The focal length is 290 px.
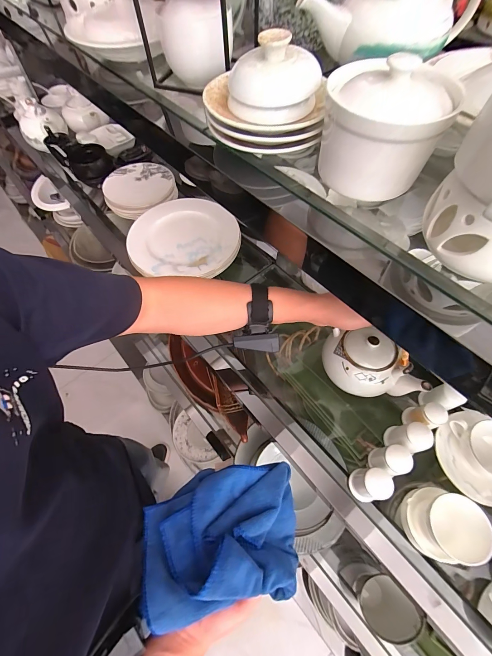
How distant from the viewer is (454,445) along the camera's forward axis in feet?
1.592

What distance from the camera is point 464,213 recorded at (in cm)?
20.8

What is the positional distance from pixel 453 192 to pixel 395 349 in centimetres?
30.5

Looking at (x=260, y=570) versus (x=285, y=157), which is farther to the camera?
(x=260, y=570)

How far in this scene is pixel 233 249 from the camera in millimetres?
657

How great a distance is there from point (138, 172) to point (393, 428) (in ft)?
2.933

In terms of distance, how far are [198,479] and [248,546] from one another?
11.7 cm

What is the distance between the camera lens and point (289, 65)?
28.2 cm

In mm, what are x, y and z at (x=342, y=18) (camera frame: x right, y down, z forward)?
(114, -366, 340)

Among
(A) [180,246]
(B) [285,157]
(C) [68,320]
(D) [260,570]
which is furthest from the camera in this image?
(A) [180,246]

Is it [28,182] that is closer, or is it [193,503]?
[193,503]

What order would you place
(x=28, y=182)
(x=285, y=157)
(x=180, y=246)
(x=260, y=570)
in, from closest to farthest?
(x=285, y=157)
(x=260, y=570)
(x=180, y=246)
(x=28, y=182)

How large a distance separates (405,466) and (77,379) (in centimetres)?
162.6

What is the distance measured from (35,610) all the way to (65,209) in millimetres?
1322

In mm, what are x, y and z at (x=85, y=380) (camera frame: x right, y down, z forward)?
(-881, 289, 1577)

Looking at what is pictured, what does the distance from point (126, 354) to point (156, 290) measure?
3.510 ft

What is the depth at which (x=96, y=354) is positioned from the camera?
64.66 inches

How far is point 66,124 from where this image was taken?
1.006 meters

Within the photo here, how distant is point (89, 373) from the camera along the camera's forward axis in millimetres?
1573

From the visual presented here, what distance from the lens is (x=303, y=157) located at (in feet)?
1.015

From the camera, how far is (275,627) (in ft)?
3.574

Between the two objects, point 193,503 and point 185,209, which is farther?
point 185,209

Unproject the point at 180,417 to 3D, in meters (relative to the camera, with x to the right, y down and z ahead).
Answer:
(-0.282, 0.381, 1.230)
